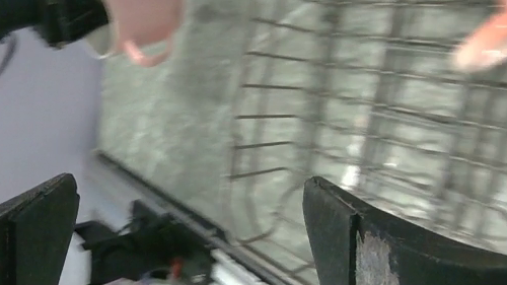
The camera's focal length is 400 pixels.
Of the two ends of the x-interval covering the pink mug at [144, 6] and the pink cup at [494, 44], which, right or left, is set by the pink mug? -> left
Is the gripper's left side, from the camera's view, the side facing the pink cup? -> no
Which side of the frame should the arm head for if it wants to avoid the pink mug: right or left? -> right
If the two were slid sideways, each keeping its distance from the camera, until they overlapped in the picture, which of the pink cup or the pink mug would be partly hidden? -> the pink mug
